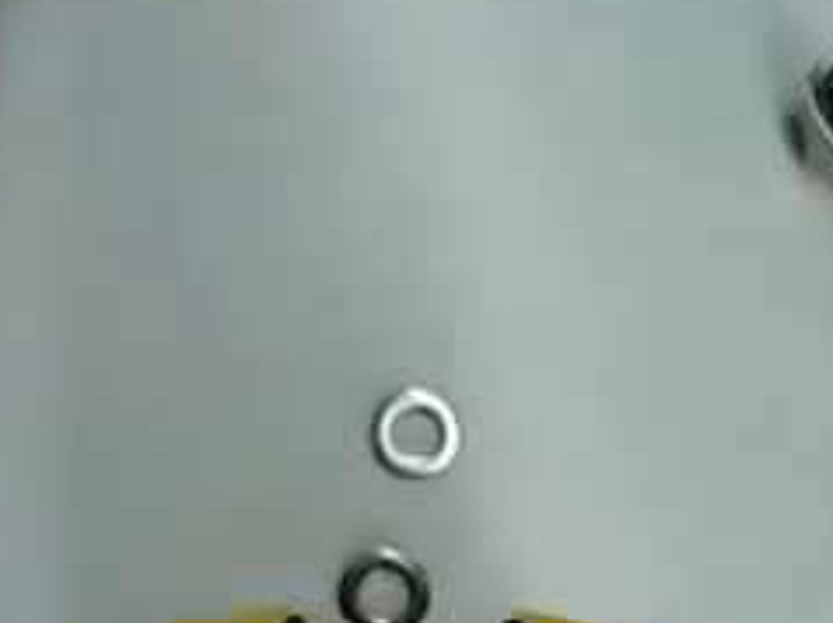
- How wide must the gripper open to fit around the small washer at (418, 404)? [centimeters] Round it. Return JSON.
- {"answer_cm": 2}
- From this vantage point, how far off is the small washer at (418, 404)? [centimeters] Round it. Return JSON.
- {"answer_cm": 16}
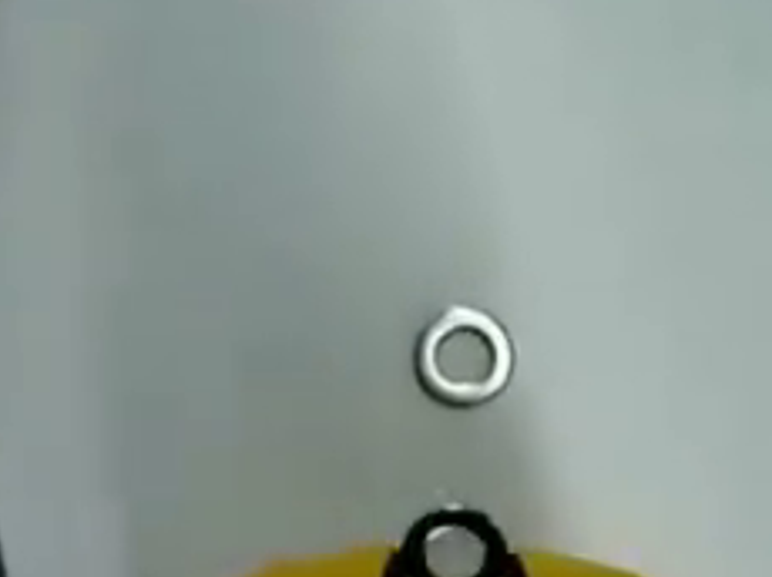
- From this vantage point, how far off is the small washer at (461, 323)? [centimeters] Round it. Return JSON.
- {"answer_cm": 14}
